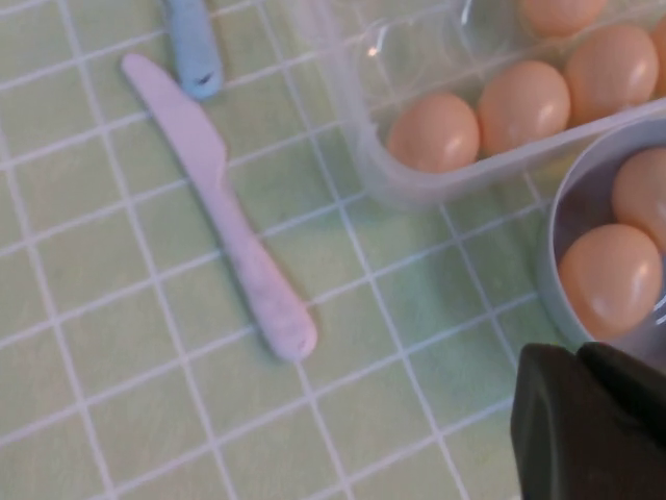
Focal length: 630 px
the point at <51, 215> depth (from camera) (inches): 12.6
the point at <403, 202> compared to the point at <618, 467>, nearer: point at <618, 467>
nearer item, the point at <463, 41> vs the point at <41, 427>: point at <41, 427>
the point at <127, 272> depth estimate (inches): 12.4
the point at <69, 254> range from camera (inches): 12.4
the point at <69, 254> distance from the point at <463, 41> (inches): 9.2
